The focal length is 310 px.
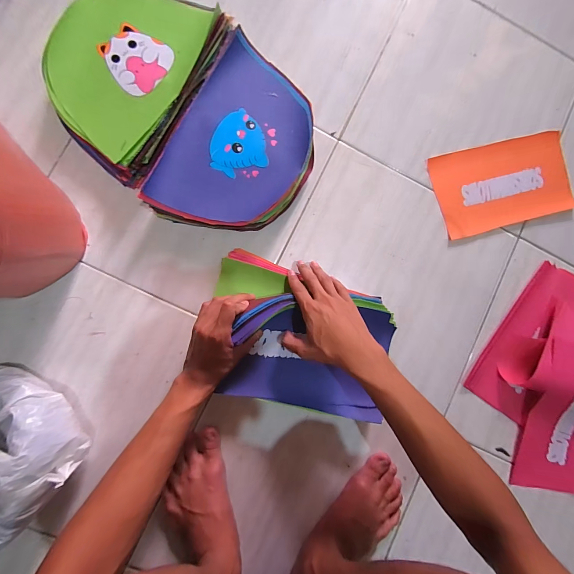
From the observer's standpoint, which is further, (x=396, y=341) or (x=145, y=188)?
(x=396, y=341)

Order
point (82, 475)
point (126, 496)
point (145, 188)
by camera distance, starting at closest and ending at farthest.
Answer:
point (126, 496) < point (145, 188) < point (82, 475)

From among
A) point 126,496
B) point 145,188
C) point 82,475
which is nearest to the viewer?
point 126,496

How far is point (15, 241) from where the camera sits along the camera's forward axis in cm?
35.9

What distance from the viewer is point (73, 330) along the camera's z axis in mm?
529

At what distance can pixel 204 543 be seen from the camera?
1.529 feet

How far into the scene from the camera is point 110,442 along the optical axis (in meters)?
0.532

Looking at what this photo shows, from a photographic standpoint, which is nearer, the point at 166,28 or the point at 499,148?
the point at 166,28

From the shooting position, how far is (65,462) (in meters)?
0.469

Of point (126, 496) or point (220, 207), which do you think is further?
point (220, 207)

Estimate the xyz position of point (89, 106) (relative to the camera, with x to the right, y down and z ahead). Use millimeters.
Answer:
(-304, -281, 485)

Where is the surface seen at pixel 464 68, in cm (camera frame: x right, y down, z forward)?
(34.9, -42.8, 56.2)

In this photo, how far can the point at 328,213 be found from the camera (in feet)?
1.801

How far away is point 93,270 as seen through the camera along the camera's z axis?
52.5 cm

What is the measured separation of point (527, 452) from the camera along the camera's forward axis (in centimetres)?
56.8

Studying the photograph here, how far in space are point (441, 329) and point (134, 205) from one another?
589 millimetres

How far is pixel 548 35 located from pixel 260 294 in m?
0.820

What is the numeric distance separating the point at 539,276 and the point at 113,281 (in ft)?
2.547

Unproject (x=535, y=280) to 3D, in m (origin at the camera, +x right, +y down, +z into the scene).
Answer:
(0.480, -0.014, 0.562)

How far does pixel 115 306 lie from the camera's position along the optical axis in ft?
1.746

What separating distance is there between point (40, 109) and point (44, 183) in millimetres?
204

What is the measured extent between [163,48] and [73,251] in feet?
1.172

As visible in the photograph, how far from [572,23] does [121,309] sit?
1.070 metres
